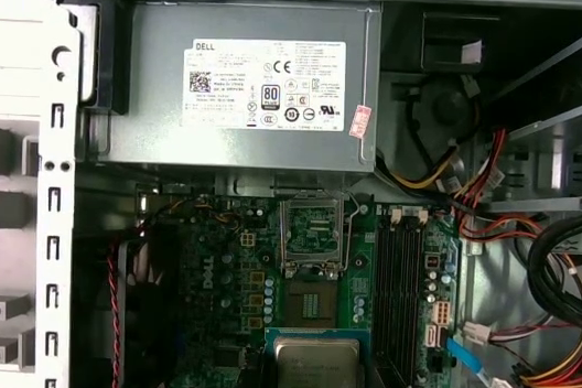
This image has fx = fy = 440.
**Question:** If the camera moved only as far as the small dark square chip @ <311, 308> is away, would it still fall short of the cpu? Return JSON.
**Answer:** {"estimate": "no"}

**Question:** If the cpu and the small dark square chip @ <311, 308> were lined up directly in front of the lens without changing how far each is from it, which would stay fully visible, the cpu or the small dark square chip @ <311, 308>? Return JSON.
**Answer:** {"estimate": "the cpu"}

